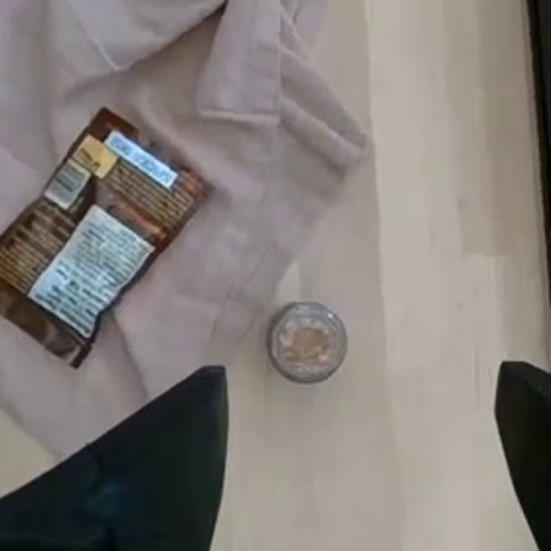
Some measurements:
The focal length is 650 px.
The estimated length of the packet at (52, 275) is 12.3 cm.
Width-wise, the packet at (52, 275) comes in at 6.9 cm.
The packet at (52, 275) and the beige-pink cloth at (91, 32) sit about 13.2 cm from each other.
